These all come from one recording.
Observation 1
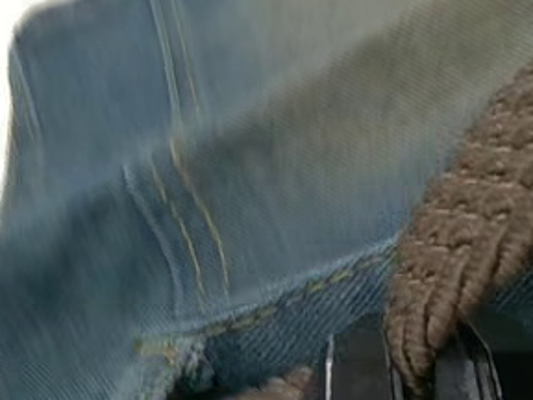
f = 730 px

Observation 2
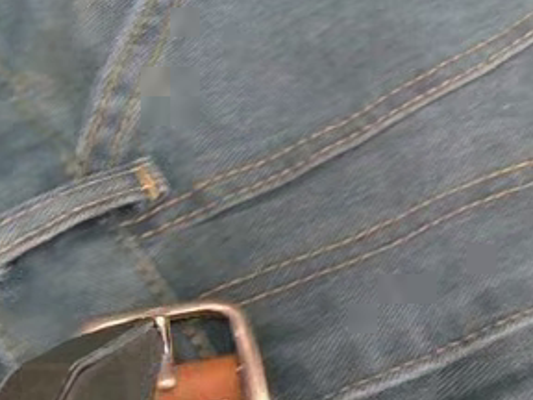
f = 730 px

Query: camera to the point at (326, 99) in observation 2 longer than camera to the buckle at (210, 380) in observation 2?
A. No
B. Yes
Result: B. Yes
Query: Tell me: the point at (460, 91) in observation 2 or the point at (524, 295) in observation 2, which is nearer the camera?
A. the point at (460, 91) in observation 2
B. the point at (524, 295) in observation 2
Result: B. the point at (524, 295) in observation 2
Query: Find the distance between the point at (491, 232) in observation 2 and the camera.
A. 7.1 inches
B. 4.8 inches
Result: A. 7.1 inches
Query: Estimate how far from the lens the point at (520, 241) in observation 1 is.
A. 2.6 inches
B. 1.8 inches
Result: A. 2.6 inches
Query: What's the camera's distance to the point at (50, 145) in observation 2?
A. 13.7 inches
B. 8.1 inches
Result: B. 8.1 inches
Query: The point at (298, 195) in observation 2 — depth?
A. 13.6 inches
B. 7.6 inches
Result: B. 7.6 inches
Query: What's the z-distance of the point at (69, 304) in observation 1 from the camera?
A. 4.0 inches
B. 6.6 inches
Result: B. 6.6 inches
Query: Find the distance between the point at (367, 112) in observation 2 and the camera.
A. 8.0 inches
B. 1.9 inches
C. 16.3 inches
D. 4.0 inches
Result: A. 8.0 inches
